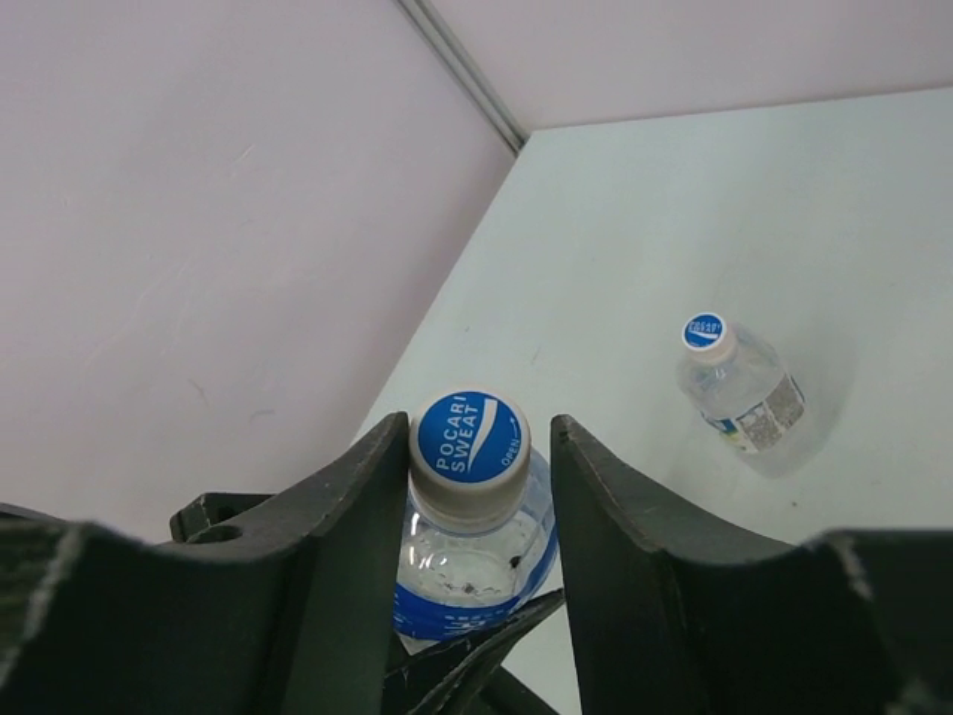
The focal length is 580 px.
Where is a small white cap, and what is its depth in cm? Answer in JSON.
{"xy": [471, 432], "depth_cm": 13.7}
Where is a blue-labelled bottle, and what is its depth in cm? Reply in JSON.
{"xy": [478, 550], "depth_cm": 15.8}
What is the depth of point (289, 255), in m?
0.798
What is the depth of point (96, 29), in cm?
60.5
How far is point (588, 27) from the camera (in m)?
0.736
